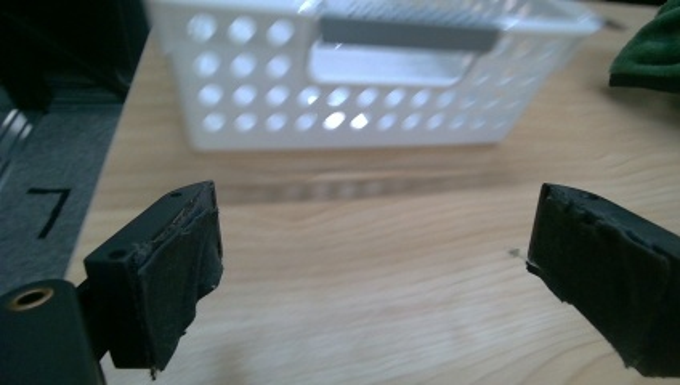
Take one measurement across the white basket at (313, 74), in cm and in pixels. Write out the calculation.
Physical size: about 18.9 cm
Edges: (175, 75), (547, 75)
Apparent size = 547 - 175 = 372 px
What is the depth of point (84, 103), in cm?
110.9
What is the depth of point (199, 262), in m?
0.081
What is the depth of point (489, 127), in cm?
21.4
